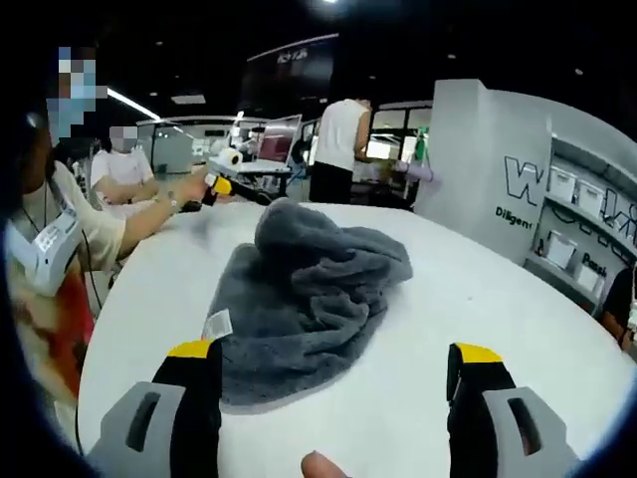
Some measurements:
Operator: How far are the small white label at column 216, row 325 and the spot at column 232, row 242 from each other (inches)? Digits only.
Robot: 10.9
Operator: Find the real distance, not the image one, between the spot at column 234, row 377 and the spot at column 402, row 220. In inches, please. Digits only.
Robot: 35.0
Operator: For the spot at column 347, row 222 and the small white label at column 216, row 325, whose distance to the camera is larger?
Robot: spot at column 347, row 222
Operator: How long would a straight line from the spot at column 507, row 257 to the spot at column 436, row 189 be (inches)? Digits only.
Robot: 50.3
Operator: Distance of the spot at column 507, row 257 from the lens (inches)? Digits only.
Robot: 71.1
